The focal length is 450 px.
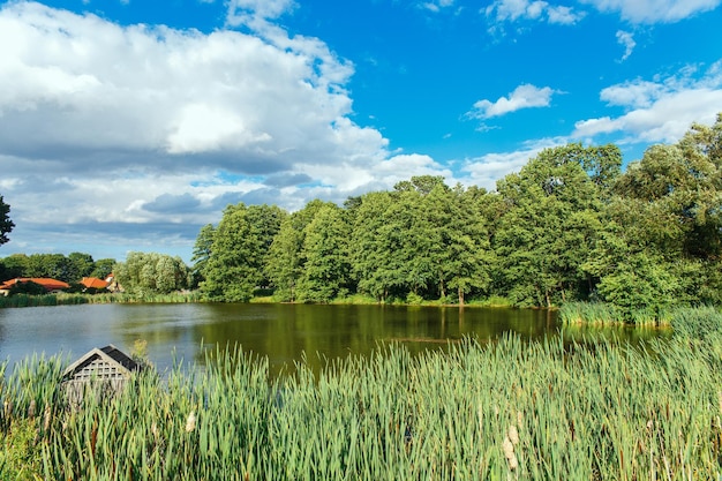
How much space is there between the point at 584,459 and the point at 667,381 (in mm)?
3202

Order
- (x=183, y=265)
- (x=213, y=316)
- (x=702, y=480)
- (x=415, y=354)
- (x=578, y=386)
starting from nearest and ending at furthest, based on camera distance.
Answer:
(x=702, y=480) → (x=578, y=386) → (x=415, y=354) → (x=213, y=316) → (x=183, y=265)

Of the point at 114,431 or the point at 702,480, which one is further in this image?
the point at 114,431

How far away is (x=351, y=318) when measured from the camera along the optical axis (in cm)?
2489

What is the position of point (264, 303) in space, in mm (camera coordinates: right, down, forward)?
(-8298, 5466, 38844)

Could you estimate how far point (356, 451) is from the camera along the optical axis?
341cm

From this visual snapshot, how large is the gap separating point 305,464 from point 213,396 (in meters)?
1.65

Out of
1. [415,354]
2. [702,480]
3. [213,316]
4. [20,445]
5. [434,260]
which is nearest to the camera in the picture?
[702,480]

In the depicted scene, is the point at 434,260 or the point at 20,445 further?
the point at 434,260

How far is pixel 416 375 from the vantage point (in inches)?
239

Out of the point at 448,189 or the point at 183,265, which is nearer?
the point at 448,189

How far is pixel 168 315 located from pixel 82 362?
23578mm

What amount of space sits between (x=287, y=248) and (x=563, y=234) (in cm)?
2359

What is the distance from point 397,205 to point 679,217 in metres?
21.4

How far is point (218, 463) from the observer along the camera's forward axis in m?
3.29

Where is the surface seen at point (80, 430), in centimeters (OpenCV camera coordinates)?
(-227, 154, 364)

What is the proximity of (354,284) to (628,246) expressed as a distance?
81.8 ft

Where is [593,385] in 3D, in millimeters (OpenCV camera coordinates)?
(2481, 1551, 4812)

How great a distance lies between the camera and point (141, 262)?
1932 inches

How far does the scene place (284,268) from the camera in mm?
40812

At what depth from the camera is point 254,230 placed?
45.8 meters

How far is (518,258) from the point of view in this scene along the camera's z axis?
3120 centimetres

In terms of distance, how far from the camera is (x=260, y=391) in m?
4.73
